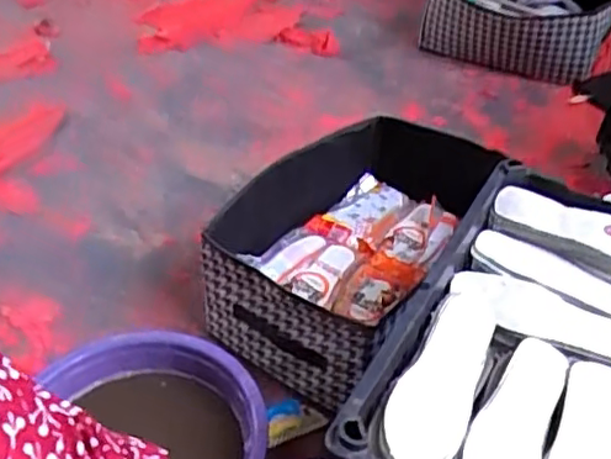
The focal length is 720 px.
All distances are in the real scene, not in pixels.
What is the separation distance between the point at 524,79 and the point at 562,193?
815 mm

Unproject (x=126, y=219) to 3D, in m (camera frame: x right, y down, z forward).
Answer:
(-0.324, -0.019, 1.312)

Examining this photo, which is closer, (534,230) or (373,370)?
(373,370)

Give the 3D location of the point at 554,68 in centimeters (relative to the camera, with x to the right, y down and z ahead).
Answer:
(56.0, -36.1, 160.4)

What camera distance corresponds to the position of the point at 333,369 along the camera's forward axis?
2.930ft

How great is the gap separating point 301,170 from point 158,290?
30.3cm

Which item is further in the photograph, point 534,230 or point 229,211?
point 229,211

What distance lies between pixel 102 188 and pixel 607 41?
116.0 cm

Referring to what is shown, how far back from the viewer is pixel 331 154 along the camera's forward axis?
1.164m

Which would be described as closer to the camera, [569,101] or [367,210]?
[367,210]

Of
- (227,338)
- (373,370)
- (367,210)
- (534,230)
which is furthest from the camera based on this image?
(367,210)

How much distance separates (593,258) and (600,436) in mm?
228

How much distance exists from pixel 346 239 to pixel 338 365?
11.29 inches

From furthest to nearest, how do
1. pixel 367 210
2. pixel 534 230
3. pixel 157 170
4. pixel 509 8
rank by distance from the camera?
pixel 509 8 > pixel 157 170 > pixel 367 210 > pixel 534 230

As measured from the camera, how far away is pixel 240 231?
3.508ft

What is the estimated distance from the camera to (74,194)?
4.521 ft

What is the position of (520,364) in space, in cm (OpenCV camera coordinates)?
(22.1, 13.9, 73.7)

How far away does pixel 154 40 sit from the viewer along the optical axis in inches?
80.65

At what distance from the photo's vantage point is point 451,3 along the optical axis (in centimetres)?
167.1

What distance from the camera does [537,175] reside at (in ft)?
2.936

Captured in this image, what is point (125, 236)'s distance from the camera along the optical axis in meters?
1.285

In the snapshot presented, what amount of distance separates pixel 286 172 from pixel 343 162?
0.096 metres

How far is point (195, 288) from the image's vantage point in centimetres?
113.4
